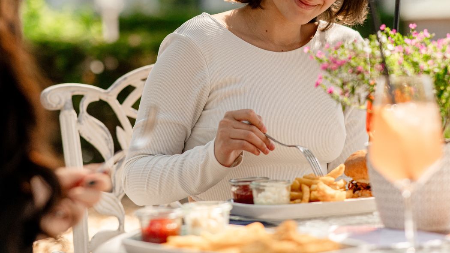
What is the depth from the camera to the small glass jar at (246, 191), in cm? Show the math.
Edges: (230, 179), (267, 179)
Actual size across the view ≈ 5.7 cm
Size in the image = 267 − 230 = 37 px
Focal length ≈ 1300 px
Distance from the camera = focal length × actual size ÷ size in the image = 1300 × 5.7 ÷ 37 = 200.3 cm
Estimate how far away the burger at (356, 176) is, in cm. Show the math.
Edges: (354, 152), (360, 197)
Actual size across the view ≈ 7.2 cm
Size in the image = √((360 − 354)² + (197 − 152)²) = 45 px
Distance from the camera = focal length × actual size ÷ size in the image = 1300 × 7.2 ÷ 45 = 208.0 cm
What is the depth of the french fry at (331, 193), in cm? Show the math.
Edges: (315, 186), (346, 198)
Actual size across the view ≈ 5.0 cm
Size in the image = √((346 − 315)² + (198 − 186)²) = 33 px
Distance from the camera = focal length × actual size ÷ size in the image = 1300 × 5.0 ÷ 33 = 197.0 cm
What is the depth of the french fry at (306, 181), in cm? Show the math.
Edges: (292, 185), (317, 177)
Actual size across the view ≈ 4.1 cm
Size in the image = √((317 − 292)² + (185 − 177)²) = 26 px
Distance from the camera = focal length × actual size ÷ size in the image = 1300 × 4.1 ÷ 26 = 205.0 cm
